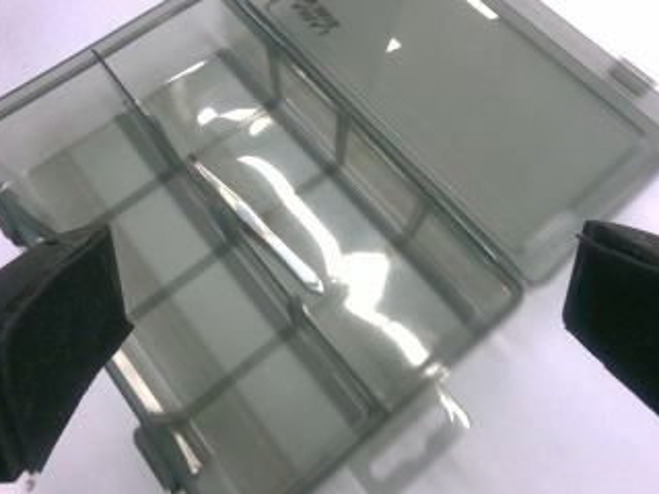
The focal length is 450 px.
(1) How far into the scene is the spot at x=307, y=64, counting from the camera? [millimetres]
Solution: 197 mm
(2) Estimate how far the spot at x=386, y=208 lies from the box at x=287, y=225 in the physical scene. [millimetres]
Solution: 47 mm
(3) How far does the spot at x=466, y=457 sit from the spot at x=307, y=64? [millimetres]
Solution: 178 mm
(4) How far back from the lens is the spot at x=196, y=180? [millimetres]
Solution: 215 mm
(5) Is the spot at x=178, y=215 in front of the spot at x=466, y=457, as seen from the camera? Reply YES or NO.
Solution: NO
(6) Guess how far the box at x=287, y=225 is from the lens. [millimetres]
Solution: 209 mm
